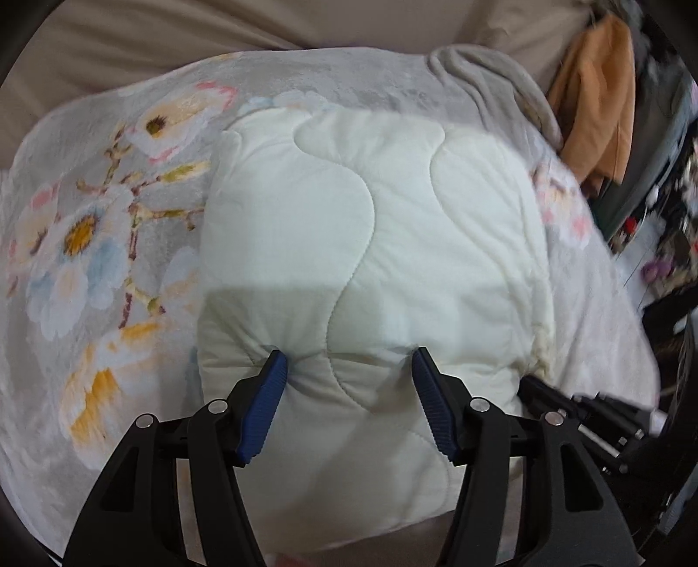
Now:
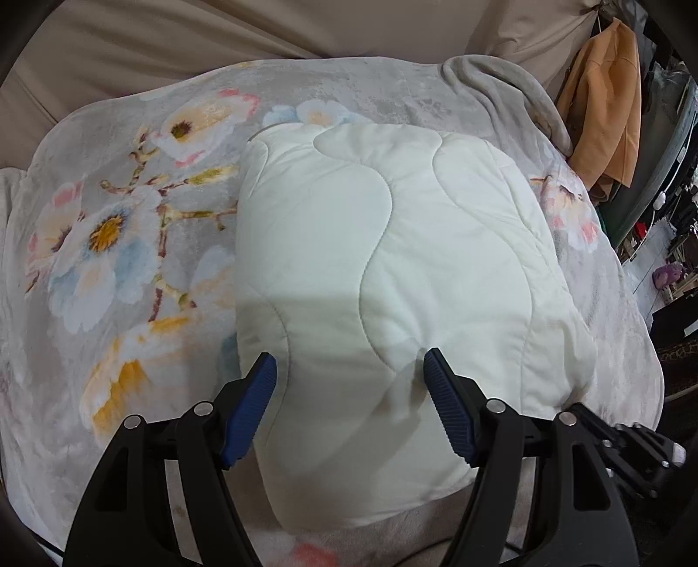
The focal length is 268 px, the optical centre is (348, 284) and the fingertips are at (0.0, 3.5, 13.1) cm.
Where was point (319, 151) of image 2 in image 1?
[297, 145]
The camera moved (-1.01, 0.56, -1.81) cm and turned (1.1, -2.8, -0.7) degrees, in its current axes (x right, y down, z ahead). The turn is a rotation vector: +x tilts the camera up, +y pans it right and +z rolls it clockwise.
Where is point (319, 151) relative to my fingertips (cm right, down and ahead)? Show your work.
In image 1: (297, 145)
Lens distortion: too large to triangulate
Depth by eye: about 16.6 cm
Right of the camera: about -2.0 cm
Down from the camera: about -9.1 cm
From the fingertips = (right, down, depth) - fingertips = (-2.0, -9.1, 16.6) - (0.0, 3.5, 13.1) = (-2.0, -12.6, 3.5) cm
Would closing now pinch that exact spot? no
